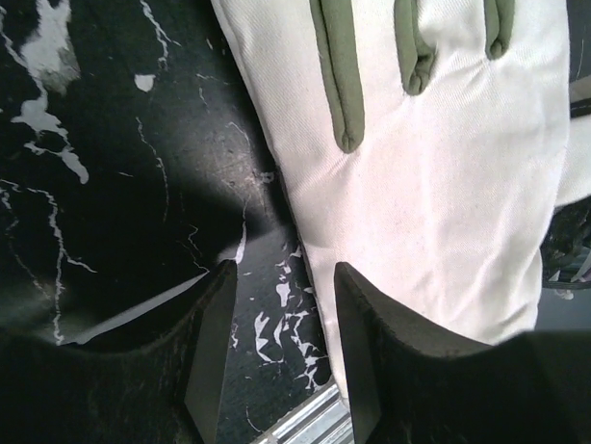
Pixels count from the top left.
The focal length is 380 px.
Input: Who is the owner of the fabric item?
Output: The photo cannot tell.
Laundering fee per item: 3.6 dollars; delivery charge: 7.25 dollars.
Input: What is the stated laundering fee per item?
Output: The laundering fee is 3.6 dollars per item.
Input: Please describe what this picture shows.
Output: A white fabric item with olive-green strips lies on a black surface with white marbling, with two dark gripper fingers in the foreground.
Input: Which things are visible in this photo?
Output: White fabric item, black marbled surface, dark gripper fingers
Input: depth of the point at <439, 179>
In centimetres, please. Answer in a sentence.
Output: From the viewpoint of this photo, the point at <439, 179> is 19.3 centimeters away.
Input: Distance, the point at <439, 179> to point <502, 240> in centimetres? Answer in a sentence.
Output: The vector from the point at <439, 179> to point <502, 240> has a length of 7.2 centimeters.
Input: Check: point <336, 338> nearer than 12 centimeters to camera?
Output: no
